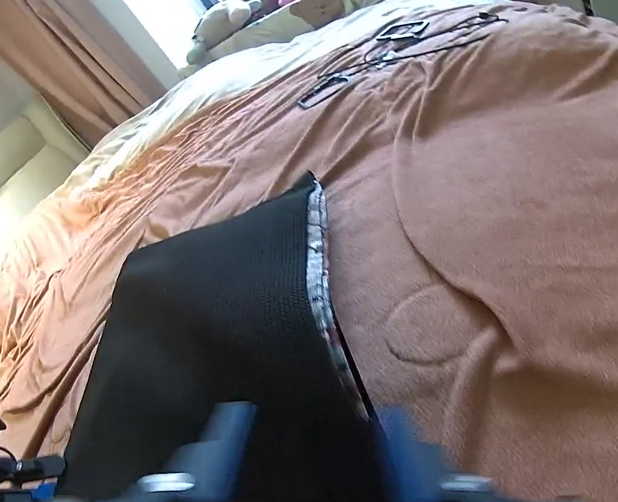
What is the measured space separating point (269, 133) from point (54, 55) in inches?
64.12

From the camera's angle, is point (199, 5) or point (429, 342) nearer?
point (429, 342)

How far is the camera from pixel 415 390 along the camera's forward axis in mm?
160

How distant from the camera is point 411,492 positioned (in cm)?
7.1

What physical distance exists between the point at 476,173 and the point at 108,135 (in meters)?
1.518

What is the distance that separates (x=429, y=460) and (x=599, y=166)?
21.9cm

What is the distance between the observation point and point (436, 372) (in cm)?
16.1

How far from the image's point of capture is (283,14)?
4.597 ft

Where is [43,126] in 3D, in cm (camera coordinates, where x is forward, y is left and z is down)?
(153.8, 129.3, -69.7)

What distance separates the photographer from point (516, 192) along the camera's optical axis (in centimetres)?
21.5

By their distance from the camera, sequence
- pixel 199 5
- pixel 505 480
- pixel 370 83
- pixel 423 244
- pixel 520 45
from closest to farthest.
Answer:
pixel 505 480, pixel 423 244, pixel 520 45, pixel 370 83, pixel 199 5

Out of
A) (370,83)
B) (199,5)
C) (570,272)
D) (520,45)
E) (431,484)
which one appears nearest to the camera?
(431,484)

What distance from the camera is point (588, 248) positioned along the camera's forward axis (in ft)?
0.527

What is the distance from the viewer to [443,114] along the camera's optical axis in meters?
0.327

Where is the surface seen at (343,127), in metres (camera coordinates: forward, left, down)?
(0.399, -0.035, -0.132)

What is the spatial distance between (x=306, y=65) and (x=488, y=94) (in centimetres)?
58.3

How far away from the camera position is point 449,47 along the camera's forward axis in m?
0.384

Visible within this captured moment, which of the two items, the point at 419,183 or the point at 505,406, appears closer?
the point at 505,406

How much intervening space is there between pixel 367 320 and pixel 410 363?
0.041 metres

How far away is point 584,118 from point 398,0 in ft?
4.044

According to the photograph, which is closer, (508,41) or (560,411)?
(560,411)

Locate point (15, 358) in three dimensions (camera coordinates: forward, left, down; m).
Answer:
(0.728, 0.724, 0.218)

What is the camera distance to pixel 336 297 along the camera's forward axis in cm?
23.3
